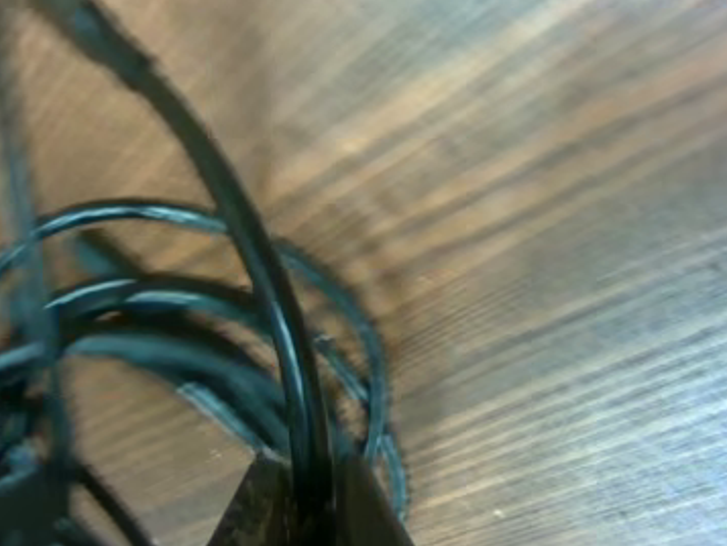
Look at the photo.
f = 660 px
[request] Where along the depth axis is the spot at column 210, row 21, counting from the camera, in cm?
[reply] 17.2 cm.
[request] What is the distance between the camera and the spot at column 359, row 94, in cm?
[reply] 16.6 cm.
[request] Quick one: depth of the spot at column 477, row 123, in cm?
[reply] 16.0 cm.
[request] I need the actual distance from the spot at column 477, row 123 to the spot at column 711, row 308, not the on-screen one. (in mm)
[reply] 70 mm.
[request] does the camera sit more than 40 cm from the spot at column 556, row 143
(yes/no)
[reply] No.
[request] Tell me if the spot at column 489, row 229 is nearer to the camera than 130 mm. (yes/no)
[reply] No.
